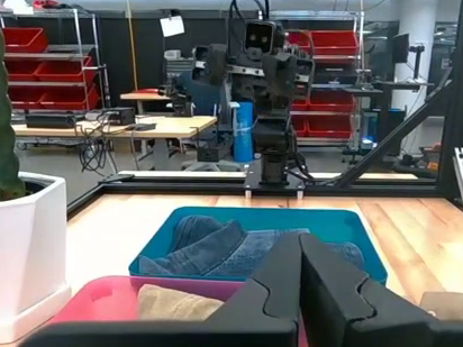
### Looking across the image horizontally, which side of the blue bin at x=334, y=225 are the gripper fingers on?
left

### Will moving the gripper forward by 59 centimeters overshoot the blue bin at x=334, y=225 at the fingertips?
Yes

